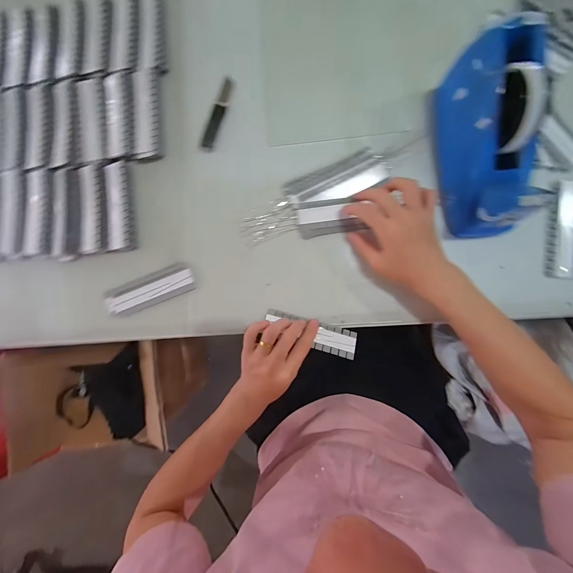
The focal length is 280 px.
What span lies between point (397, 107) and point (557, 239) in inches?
10.70

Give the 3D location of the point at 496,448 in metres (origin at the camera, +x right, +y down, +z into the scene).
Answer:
(0.597, 0.461, 0.833)

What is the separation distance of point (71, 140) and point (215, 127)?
8.62 inches

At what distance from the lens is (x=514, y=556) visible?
8.23 inches

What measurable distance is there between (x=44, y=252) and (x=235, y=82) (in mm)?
385

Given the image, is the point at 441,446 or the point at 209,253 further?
the point at 441,446

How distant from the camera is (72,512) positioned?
131.2 centimetres

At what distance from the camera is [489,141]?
0.31 m

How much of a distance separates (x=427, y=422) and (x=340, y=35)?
594 mm

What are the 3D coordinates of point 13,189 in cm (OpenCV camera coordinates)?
(-41.9, -14.9, 42.0)

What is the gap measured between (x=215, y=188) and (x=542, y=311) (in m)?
0.49

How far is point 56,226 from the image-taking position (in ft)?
1.36

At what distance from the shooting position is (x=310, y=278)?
403mm

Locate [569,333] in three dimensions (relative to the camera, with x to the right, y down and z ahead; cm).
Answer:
(69.3, 11.4, 71.2)

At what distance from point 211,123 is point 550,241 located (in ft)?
1.63

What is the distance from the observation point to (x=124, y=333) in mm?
426

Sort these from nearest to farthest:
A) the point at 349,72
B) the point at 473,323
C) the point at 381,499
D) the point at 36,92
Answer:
1. the point at 381,499
2. the point at 473,323
3. the point at 349,72
4. the point at 36,92

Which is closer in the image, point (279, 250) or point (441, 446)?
point (279, 250)

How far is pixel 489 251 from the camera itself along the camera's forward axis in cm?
42.8

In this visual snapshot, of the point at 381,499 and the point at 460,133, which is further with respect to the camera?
the point at 460,133

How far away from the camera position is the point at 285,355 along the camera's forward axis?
352mm

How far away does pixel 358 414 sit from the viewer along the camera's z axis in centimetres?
41.1

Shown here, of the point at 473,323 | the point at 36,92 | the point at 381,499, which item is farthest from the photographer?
the point at 36,92
